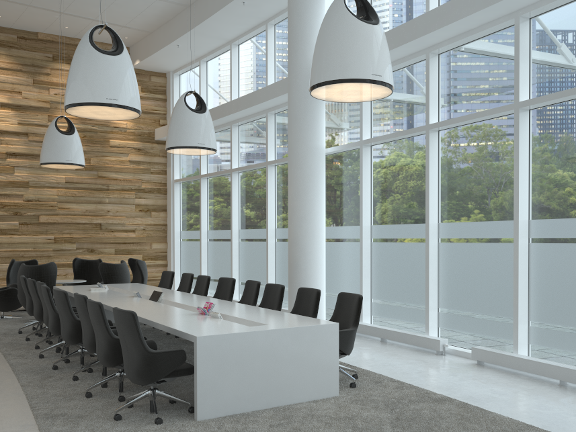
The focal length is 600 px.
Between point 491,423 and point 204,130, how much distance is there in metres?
6.92

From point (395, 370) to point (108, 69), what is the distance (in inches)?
191

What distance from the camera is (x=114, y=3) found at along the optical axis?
1336cm

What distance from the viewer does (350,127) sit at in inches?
411

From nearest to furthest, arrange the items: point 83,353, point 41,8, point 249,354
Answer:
1. point 249,354
2. point 83,353
3. point 41,8

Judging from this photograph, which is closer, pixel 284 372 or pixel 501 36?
pixel 284 372

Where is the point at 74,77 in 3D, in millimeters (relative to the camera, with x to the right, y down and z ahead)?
(-2431, -1576, 6998)

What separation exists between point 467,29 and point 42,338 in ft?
25.4

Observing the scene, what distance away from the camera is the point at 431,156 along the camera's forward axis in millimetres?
8476

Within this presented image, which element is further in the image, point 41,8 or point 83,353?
point 41,8

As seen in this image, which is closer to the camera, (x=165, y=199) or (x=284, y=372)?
(x=284, y=372)

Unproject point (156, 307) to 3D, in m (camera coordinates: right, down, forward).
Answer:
(-1.61, 1.12, 7.30)

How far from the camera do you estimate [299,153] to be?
1025cm

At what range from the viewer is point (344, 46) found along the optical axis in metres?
5.88

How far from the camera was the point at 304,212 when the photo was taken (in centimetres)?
1018

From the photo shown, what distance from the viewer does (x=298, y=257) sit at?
401 inches

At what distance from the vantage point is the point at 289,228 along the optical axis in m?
10.4

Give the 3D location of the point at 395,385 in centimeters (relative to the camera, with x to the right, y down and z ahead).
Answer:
(115, 181, 623)

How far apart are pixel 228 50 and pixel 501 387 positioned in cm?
1075

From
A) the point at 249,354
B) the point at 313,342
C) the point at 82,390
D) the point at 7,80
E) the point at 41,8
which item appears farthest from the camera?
the point at 7,80

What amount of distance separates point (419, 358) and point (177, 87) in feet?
37.5

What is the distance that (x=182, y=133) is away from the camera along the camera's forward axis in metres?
10.1

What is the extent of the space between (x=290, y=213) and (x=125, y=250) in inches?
286
